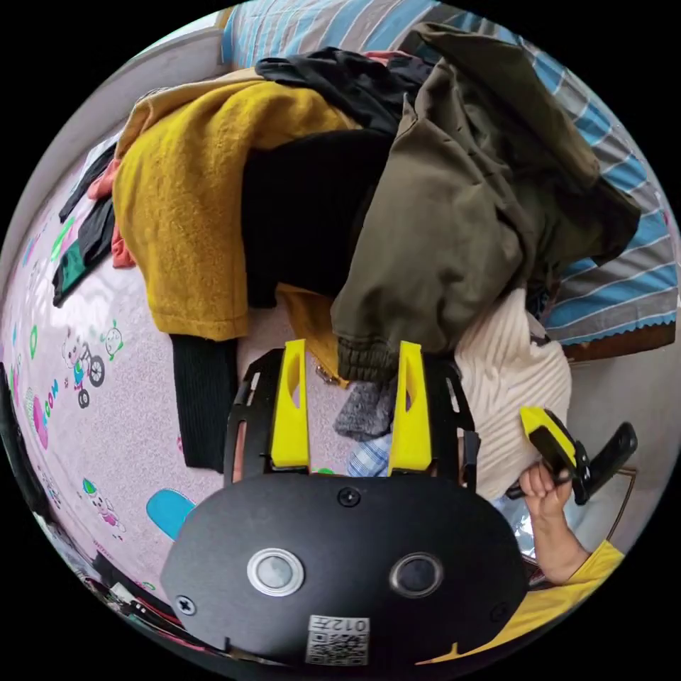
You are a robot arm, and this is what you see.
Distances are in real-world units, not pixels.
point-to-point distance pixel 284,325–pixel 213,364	12.9cm
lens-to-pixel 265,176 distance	16.4cm
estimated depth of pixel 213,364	26.8cm
